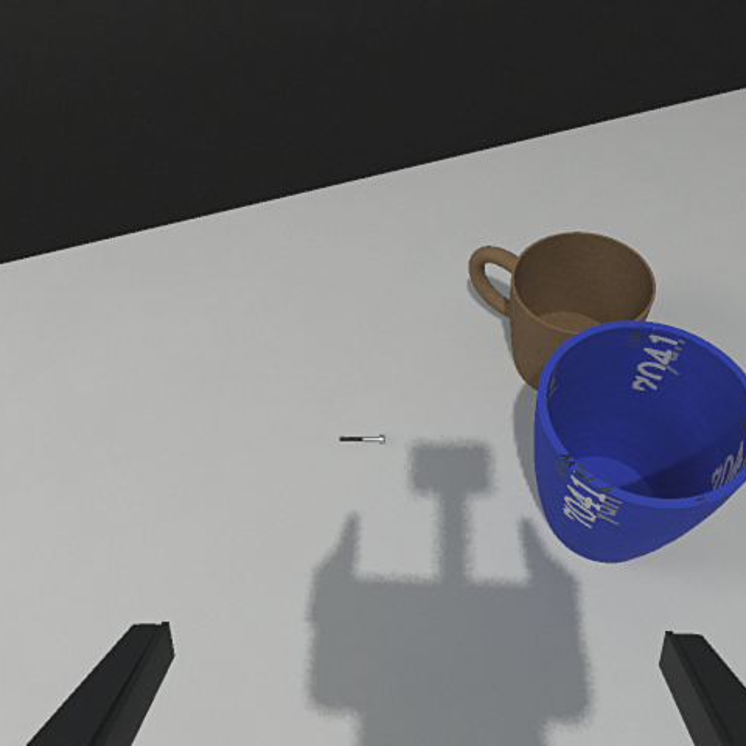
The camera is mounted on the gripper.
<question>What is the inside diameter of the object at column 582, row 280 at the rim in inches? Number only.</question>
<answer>2.8</answer>
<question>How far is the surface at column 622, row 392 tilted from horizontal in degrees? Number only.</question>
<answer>83</answer>
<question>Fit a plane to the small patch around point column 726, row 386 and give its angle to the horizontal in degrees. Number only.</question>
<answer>89</answer>
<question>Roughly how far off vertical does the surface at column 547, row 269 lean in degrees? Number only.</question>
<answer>3</answer>
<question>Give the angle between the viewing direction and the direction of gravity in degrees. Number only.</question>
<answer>36</answer>
